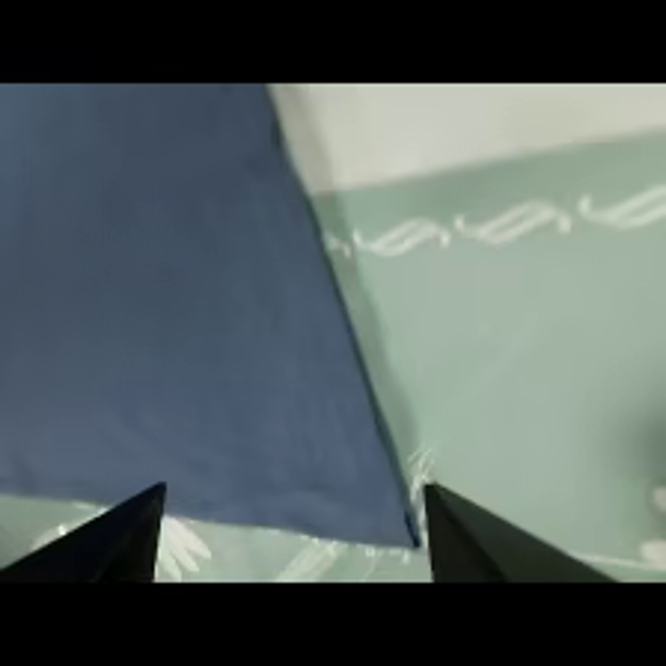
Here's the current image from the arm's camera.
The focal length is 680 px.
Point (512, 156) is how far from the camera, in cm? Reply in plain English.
Point (512, 156) lies at roughly 19.5 centimetres from the camera.
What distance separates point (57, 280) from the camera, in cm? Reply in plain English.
Point (57, 280) lies at roughly 34.0 centimetres from the camera.
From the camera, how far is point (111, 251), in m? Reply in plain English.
Seen from the camera, point (111, 251) lies at a depth of 0.309 metres.
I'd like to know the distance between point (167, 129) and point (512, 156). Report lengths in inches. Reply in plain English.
The vector from point (167, 129) to point (512, 156) has a length of 5.2 inches.
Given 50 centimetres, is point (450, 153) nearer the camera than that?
yes
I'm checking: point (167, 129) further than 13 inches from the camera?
no
